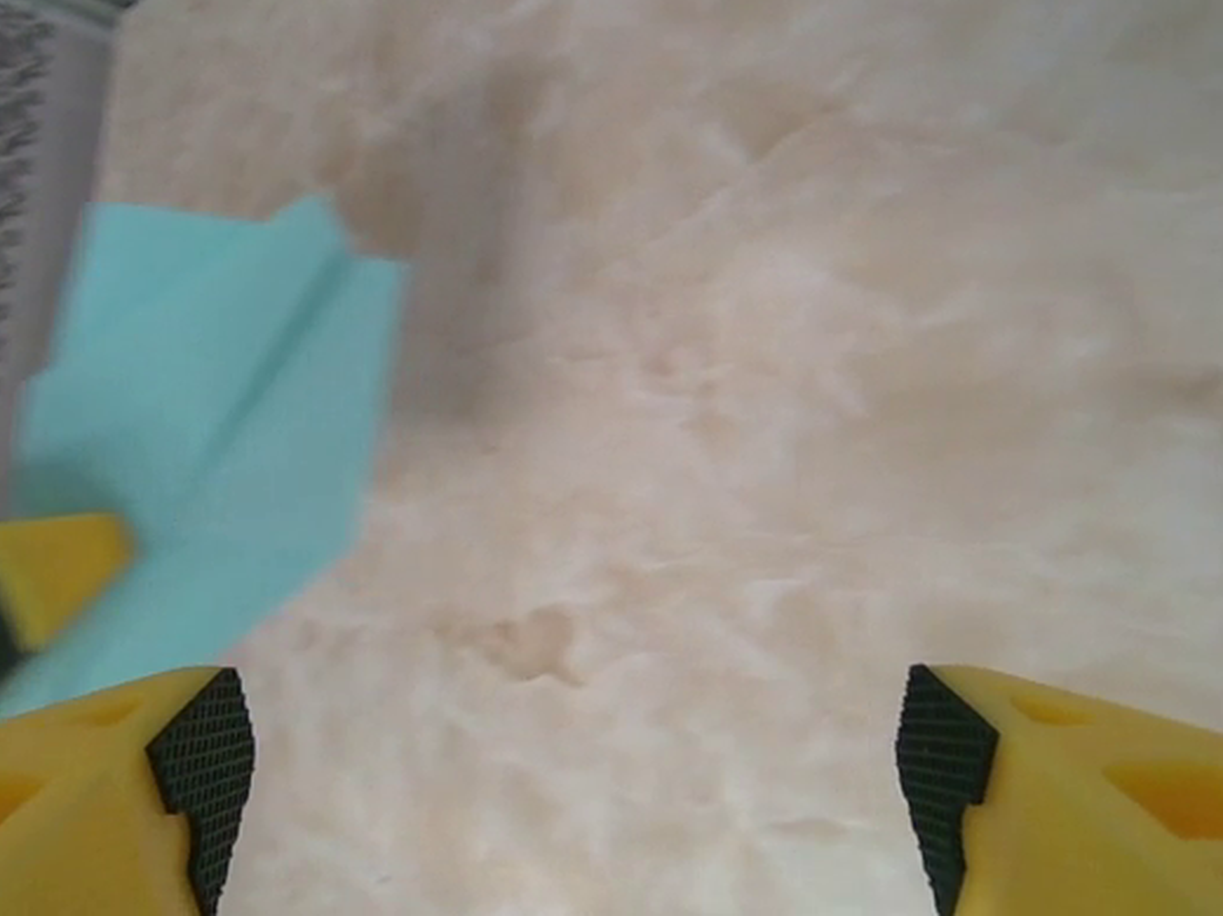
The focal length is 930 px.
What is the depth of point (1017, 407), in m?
0.232
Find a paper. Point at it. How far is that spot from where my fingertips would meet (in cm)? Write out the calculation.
Where the fingertips would meet: at (577, 711), depth ≈ 9.3 cm
Paper: at (207, 400), depth ≈ 27.2 cm
Forward = object depth − fingertip depth = 27.2 − 9.3 = 17.9 cm
Right of the fingertips ≈ -10.8 cm
Down from the fingertips ≈ -2.4 cm
Distance = √(forward² + right² + down²) = √(17.9² + (-10.8)² + (-2.4)²) = 21.0 cm
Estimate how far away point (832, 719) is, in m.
0.253
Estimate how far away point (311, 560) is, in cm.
28.2
